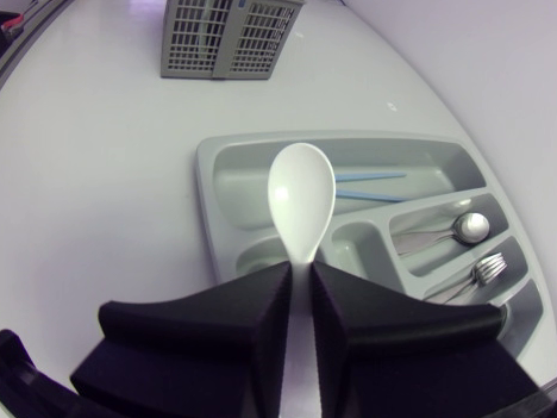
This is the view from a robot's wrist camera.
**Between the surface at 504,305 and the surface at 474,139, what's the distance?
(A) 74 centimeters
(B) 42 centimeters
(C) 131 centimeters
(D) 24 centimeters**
B

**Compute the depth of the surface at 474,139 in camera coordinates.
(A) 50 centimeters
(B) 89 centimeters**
A

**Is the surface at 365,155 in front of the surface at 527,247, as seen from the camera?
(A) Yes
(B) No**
A

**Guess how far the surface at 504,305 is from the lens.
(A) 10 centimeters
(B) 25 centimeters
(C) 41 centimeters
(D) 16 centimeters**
B

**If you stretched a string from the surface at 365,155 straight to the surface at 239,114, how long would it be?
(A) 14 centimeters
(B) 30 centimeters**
A

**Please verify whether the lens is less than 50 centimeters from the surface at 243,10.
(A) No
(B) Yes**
B

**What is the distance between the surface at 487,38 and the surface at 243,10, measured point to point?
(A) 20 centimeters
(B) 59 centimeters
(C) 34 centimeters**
B

